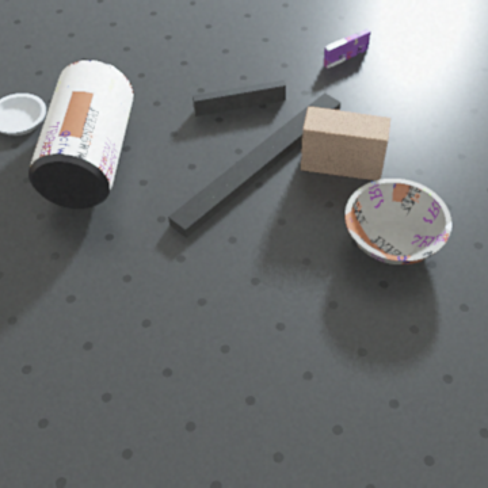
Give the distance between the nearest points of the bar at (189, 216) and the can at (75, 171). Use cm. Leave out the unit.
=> 5.2
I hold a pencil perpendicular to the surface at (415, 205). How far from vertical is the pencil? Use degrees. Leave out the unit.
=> 54
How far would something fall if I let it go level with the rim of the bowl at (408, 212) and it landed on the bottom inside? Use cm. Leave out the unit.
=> 2.8
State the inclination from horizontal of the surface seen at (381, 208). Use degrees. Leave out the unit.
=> 48
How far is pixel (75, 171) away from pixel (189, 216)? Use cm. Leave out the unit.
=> 9.7
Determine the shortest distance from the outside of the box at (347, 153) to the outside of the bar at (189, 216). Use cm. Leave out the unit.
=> 0.6
